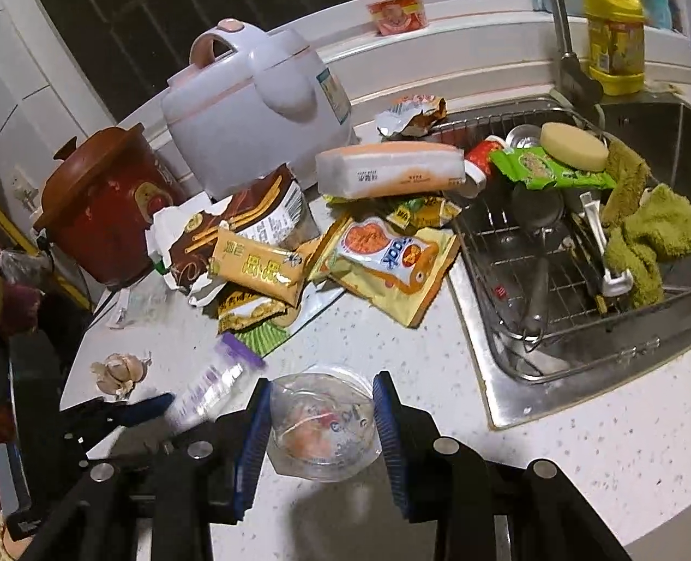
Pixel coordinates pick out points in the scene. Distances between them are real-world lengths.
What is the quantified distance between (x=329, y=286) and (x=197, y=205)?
22.9cm

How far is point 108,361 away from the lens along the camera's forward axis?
28.2 centimetres

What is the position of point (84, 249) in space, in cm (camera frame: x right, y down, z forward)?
(-37.0, -5.1, 37.2)

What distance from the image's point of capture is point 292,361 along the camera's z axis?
24.7cm

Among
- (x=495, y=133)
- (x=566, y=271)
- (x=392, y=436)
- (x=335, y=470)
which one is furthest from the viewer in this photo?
(x=495, y=133)

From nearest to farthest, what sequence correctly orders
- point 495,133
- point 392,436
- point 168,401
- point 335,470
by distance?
point 392,436 → point 335,470 → point 168,401 → point 495,133

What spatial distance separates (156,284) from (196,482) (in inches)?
15.66

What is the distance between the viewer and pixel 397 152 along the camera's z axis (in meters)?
0.249

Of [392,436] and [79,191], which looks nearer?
[392,436]

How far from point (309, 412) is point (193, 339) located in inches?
8.79

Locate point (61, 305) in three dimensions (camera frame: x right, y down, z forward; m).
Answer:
(-0.775, 0.052, 0.677)

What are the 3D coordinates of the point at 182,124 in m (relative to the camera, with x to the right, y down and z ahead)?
(-0.170, -0.171, 0.301)

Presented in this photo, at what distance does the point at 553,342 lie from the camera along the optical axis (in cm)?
18.4

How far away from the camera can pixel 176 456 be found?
0.235 ft

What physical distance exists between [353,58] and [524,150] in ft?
0.956

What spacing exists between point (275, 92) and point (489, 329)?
0.917ft

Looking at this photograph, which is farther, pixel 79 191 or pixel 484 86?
pixel 484 86

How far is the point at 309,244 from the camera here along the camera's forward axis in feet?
0.963

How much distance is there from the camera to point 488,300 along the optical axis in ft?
0.720

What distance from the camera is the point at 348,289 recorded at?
0.904ft

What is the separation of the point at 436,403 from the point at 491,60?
1.776 ft

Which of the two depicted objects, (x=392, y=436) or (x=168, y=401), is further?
(x=168, y=401)

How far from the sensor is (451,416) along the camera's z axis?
180mm
